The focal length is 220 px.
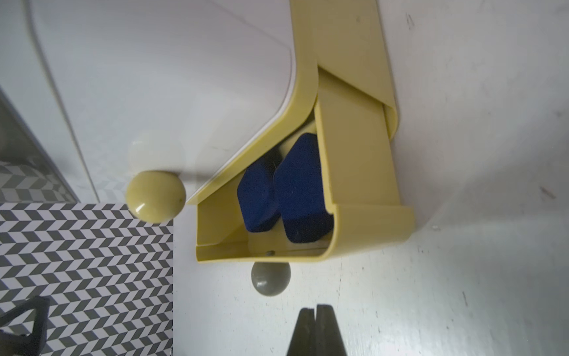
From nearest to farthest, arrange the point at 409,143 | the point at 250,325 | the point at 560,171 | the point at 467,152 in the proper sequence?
the point at 560,171
the point at 467,152
the point at 409,143
the point at 250,325

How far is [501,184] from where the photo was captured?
0.085 metres

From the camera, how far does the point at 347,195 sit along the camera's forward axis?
8.2 centimetres

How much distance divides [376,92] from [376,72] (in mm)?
13

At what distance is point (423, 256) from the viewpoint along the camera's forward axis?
0.107 m

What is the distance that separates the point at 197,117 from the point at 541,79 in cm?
13.1

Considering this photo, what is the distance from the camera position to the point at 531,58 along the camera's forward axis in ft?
0.265

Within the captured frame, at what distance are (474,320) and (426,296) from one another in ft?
0.067

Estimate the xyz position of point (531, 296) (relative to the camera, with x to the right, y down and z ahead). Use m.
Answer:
(0.095, 0.042, 0.075)

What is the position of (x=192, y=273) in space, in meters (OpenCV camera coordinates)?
(-0.193, 0.192, 0.475)

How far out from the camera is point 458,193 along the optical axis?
0.097m

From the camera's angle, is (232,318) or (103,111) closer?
(103,111)

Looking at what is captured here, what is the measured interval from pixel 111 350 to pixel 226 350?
496 millimetres

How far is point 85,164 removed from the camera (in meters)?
0.113

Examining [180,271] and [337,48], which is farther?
[180,271]

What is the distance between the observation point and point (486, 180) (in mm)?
89

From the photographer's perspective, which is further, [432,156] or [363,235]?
[432,156]

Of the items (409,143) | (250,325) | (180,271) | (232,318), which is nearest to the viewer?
(409,143)

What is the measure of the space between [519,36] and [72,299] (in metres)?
0.862

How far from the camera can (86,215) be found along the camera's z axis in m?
0.634

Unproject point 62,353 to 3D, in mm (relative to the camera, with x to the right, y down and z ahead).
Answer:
(-523, 387, 548)

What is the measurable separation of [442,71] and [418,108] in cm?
1.8

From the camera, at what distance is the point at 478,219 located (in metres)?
0.090
